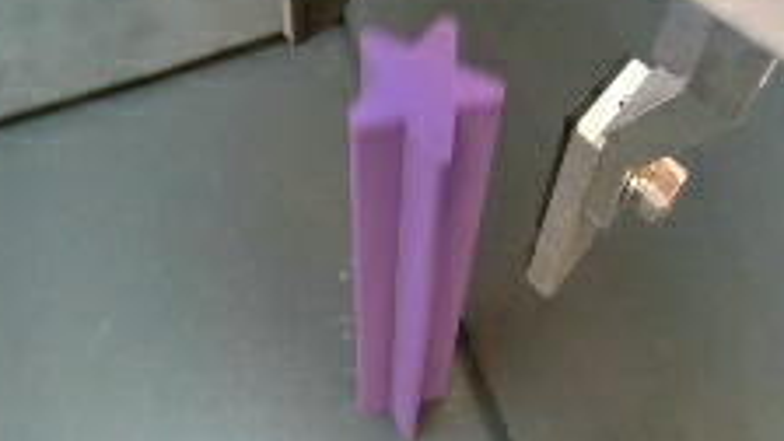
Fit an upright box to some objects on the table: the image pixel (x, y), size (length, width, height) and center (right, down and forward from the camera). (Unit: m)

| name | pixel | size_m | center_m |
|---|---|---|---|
| purple star-shaped prism | [425, 120] | [0.039, 0.039, 0.151] | [0.008, 0.018, 0.211] |

